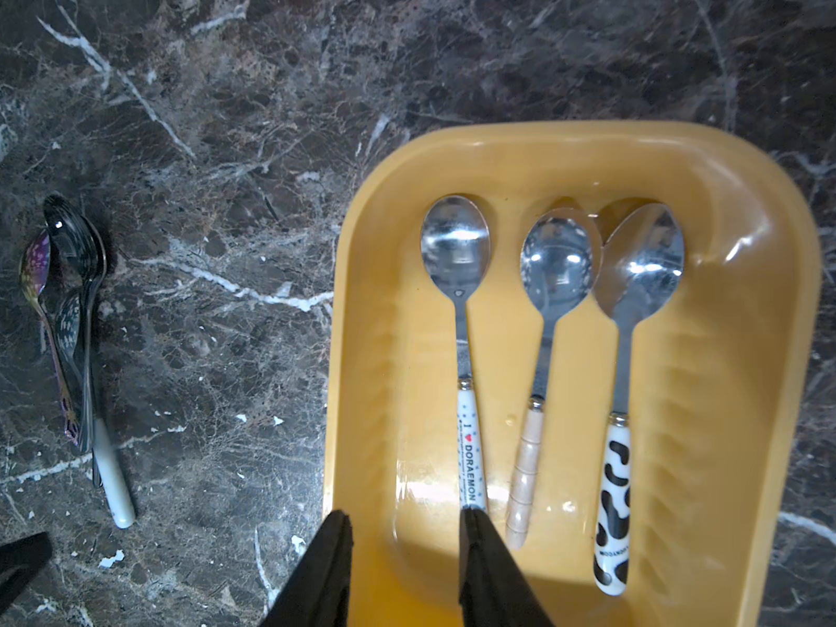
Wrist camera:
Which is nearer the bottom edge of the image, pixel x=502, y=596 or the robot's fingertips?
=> Pixel x=502, y=596 is nearer the bottom of the image than the robot's fingertips.
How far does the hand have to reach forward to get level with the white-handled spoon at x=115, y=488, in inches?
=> That'd be 5.1 inches.
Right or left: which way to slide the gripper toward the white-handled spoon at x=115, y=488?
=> Left.
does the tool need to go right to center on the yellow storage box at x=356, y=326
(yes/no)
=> No
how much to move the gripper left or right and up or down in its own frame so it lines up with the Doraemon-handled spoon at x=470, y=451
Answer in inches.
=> You'd move 1.5 inches right and 2.3 inches down.
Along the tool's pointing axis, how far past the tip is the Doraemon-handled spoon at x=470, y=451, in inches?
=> Roughly 3.3 inches ahead of the tips.
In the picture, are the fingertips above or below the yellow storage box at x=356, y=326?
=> In the picture, the fingertips are below the yellow storage box at x=356, y=326.
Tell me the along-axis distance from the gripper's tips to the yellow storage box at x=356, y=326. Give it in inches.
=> Roughly 3.2 inches ahead of the tips.
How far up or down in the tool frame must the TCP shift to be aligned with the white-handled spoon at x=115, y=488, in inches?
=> Go 5.7 inches down.
